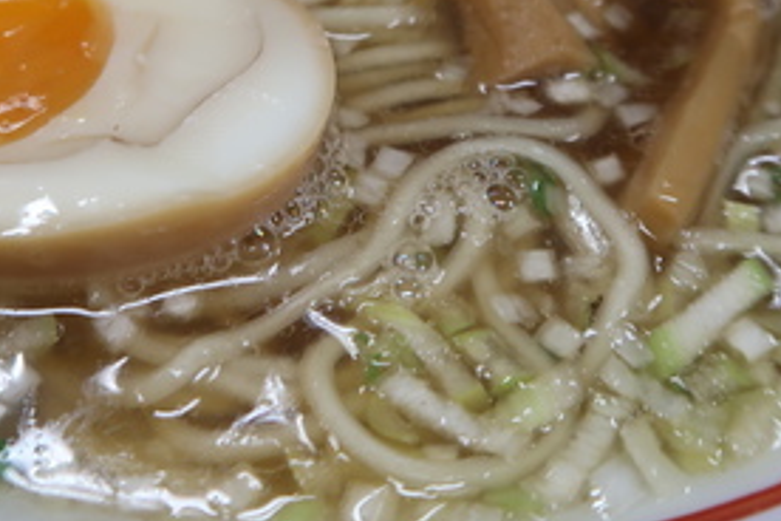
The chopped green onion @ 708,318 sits 14.9 cm from the camera.
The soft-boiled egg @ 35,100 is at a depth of 15.7 cm.
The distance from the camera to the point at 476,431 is 14.2 cm.
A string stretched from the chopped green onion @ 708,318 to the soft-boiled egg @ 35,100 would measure 6.2 cm.
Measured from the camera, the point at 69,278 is 15.1 cm away.
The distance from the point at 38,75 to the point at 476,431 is 5.0 cm.
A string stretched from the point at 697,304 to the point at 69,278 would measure 5.4 cm.
